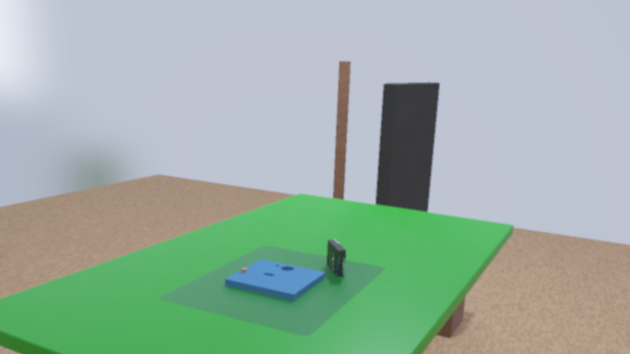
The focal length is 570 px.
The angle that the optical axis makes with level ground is 11°.
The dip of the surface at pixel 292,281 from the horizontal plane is 0°.
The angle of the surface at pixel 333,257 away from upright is 0°.
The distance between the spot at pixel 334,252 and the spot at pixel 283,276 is 13.1 cm.
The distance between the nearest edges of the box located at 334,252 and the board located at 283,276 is 2.7 cm.
